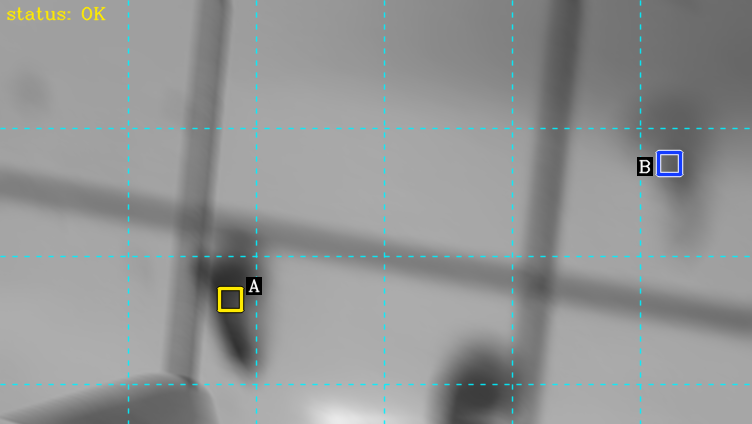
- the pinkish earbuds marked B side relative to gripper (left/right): Right.
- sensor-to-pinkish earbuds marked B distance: 7.1in.
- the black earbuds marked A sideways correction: Left 2.8in.
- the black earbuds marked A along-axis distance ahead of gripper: 4.1in.
